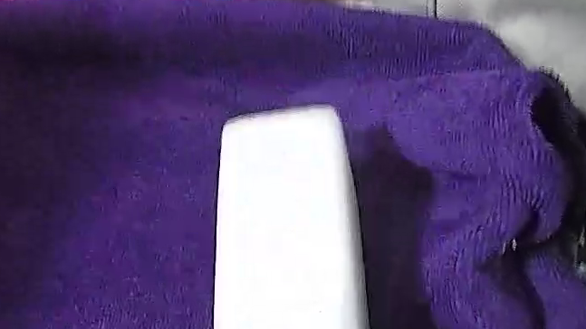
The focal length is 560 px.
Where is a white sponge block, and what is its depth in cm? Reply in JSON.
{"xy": [292, 324], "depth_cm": 10.6}
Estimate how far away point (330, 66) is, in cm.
17.5
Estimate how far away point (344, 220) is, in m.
0.116
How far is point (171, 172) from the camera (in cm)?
18.5
